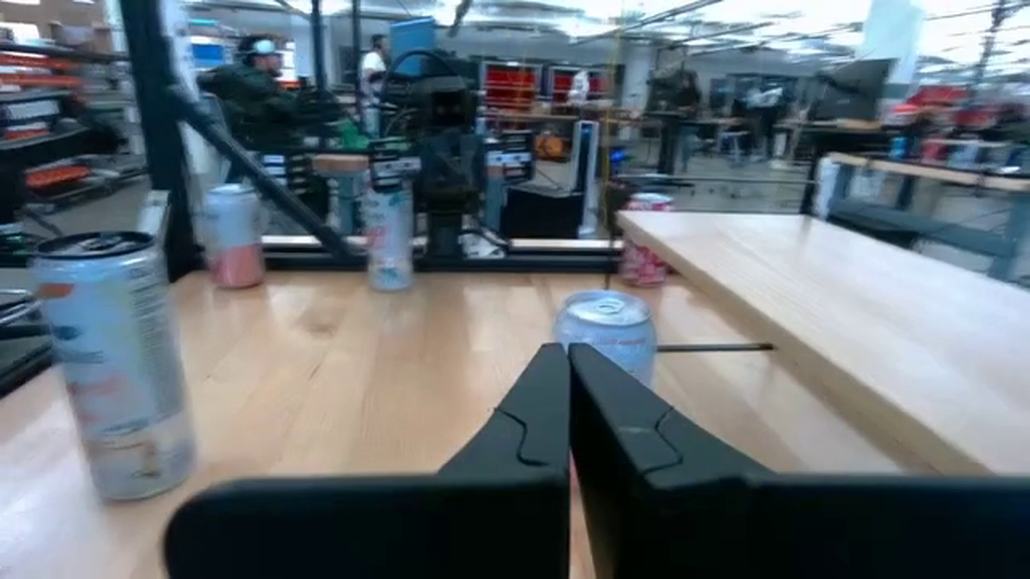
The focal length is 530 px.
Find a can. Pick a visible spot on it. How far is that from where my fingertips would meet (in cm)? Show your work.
Where the fingertips would meet: pixel (563, 380), depth ≈ 10.9 cm
Can: pixel (234, 211), depth ≈ 63.9 cm
Ahead = object depth - fingertip depth = 63.9 - 10.9 = 53.0 cm
Right of the fingertips ≈ -35.2 cm
Down from the fingertips ≈ -11.6 cm
Total distance = sqrt(ahead^2 + right^2 + down^2) = sqrt(53.0^2 + (-35.2)^2 + (-11.6)^2) = 64.7 cm
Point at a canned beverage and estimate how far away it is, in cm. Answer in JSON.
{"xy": [98, 271], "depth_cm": 26.6}
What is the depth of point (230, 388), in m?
0.441
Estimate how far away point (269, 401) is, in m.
0.425
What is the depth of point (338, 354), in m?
0.506
